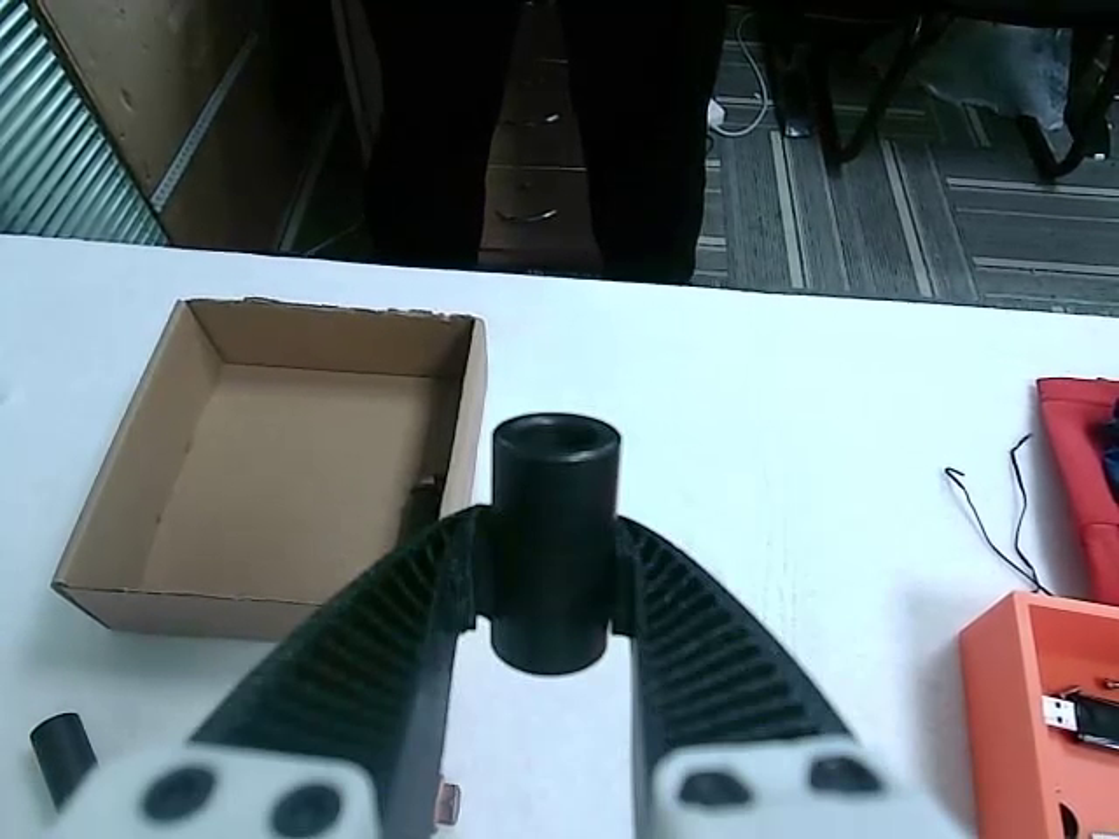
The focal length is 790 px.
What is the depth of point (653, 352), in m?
0.435
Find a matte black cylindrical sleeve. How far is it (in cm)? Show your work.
Position in the image: (558, 518)
Edge pixels: (554, 674), (557, 415)
Size in the image = sqrt((557 - 554)^2 + (674 - 415)^2) = 259 px
Physical size ≈ 4.7 cm
Depth = focal length * physical size / size in the image = 790 * 4.7 / 259 = 14.3 cm
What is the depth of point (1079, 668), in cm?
33.7
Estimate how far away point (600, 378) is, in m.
0.425
